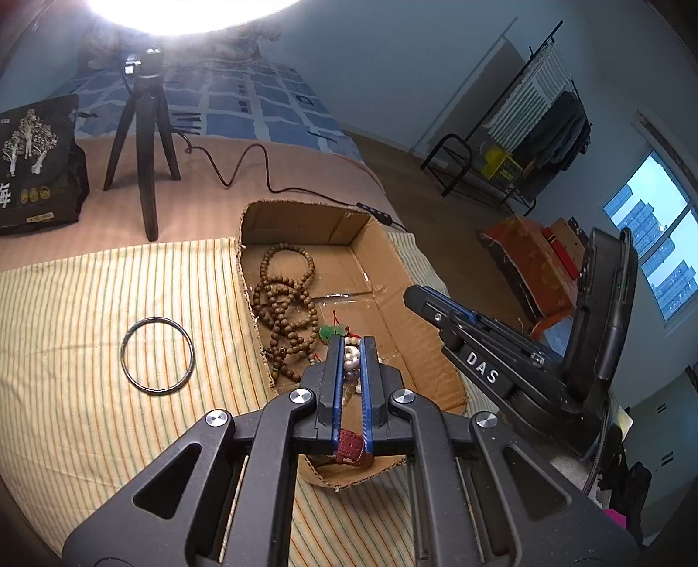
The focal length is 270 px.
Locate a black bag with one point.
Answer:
[35, 166]

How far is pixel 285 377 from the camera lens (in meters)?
0.223

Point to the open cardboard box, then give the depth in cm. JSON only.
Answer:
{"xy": [301, 227], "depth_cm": 30.7}

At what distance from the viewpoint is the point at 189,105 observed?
45.3cm

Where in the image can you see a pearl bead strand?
[351,359]

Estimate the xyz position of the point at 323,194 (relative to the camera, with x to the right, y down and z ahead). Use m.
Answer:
(-0.043, -0.134, 0.430)

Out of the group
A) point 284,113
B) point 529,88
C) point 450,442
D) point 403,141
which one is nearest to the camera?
point 450,442

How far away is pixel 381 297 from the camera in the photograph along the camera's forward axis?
0.325 metres

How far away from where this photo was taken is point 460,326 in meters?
0.140

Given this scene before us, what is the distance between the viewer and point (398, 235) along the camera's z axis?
1.459 feet

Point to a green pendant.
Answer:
(327, 334)

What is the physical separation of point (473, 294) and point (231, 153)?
1102 millimetres

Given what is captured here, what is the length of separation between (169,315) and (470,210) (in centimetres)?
200.5

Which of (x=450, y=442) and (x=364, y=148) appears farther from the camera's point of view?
(x=364, y=148)

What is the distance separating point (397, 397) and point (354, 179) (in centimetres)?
49.3

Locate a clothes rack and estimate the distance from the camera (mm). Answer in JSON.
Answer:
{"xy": [524, 144], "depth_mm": 1693}

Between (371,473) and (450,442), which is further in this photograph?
(371,473)

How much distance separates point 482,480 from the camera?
4.9 cm

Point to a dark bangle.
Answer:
(157,354)

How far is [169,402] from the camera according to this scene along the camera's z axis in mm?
161

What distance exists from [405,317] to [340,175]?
32.7cm

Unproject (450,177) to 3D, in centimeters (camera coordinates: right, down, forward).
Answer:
(83.5, -81.3, 202.1)

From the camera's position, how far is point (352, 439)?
15.9 cm
